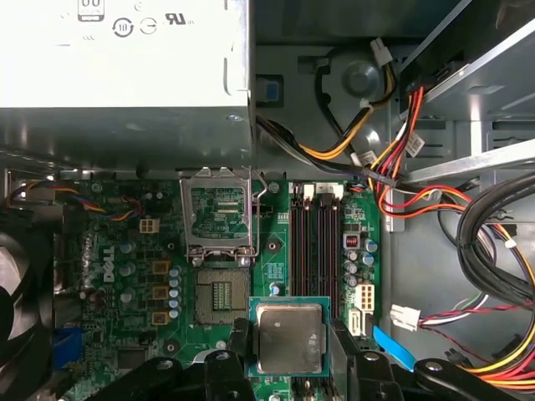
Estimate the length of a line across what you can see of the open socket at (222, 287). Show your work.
True size ≈ 4.1 cm
Opposite edges: (221, 324), (223, 268)
Apparent size = √((223 − 221)² + (324 − 268)²) = 56 px
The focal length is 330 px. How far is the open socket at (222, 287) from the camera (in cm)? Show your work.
Distance = focal length × true size ÷ apparent size = 330 × 4.1 ÷ 56 = 24.2 cm
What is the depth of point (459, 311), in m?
0.213
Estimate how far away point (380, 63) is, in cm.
24.8
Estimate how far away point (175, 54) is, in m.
0.106
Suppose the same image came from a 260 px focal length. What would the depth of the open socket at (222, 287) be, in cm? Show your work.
Distance = focal length × true size ÷ apparent size = 260 × 4.1 ÷ 56 = 19.0 cm
